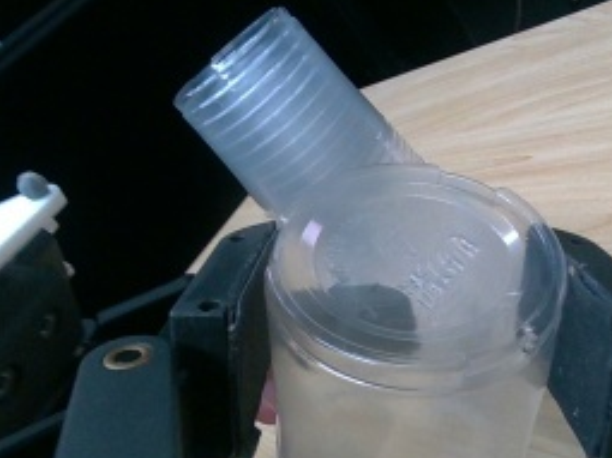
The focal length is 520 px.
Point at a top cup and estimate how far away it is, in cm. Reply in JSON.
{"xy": [289, 123], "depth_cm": 16.7}
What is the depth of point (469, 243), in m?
0.098
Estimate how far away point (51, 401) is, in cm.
14.5
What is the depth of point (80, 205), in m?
0.968
